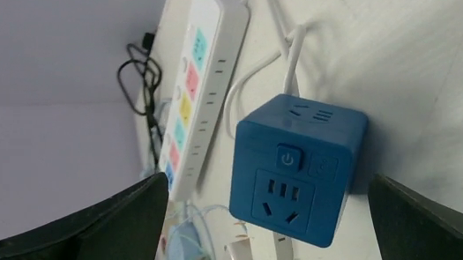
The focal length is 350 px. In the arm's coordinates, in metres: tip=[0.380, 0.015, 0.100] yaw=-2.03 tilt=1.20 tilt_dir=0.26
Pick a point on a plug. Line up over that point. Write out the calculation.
Plug: pixel (297, 145)
Going straight down, the gripper lands at: (317, 175)
Offset right in the picture ~ -0.006 m
Offset up in the picture ~ 0.014 m
Picture right, in the arm's axes = (cos(yaw), sin(yaw)) = (cos(-2.03), sin(-2.03)) = (-0.443, -0.896)
Picture up, in the arm's axes = (-sin(yaw), cos(yaw)) = (0.896, -0.443)
Move = offset right * picture right + offset up * picture up = -0.006 * (-0.443, -0.896) + 0.014 * (0.896, -0.443) = (0.015, -0.001) m
New position = tip + move = (0.380, 0.015) + (0.015, -0.001) = (0.395, 0.014) m
Distance to move = sqrt(0.015**2 + (-0.001)**2) = 0.015 m
Already lined up (within 0.02 m)? 0.015 < 0.02, so yes
